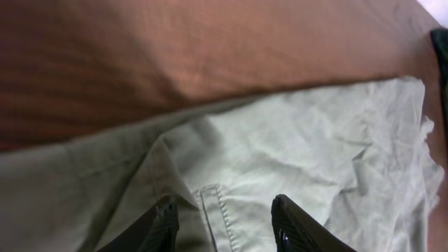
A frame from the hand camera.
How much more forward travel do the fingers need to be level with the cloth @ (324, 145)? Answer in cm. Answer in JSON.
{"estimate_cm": 13.5}
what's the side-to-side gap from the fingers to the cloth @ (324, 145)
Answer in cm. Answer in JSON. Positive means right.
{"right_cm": 10.5}
